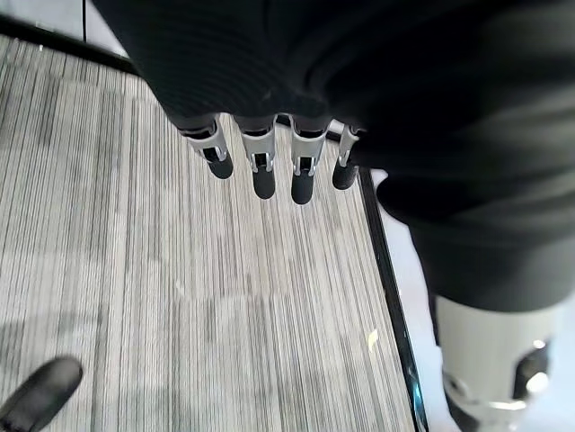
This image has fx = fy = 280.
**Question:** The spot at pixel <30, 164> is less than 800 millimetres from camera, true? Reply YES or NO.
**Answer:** YES

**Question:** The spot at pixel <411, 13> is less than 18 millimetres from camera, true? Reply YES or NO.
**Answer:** NO

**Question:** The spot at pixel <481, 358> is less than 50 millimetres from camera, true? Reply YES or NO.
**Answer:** NO

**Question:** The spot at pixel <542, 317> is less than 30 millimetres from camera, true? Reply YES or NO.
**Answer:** NO

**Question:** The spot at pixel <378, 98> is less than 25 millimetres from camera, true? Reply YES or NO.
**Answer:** NO

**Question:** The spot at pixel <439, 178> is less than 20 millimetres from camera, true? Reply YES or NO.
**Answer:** NO

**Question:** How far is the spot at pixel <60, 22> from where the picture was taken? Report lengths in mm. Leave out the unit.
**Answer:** 537

